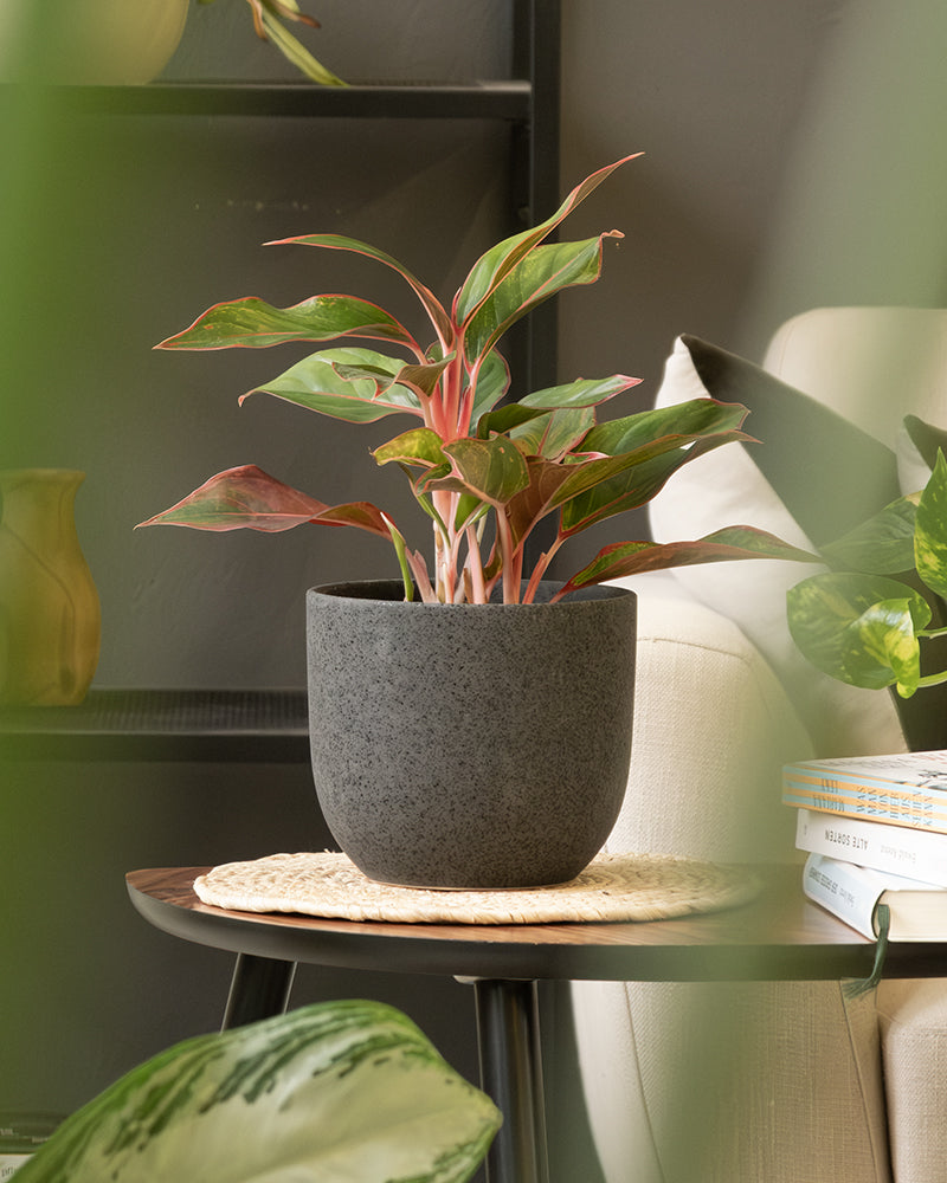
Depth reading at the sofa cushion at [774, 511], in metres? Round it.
The depth is 1.8 m.

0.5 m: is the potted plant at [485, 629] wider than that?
no

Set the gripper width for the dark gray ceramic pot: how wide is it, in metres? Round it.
About 0.2 m, judging by the image.

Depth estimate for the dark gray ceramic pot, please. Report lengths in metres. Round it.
That's 1.3 m.

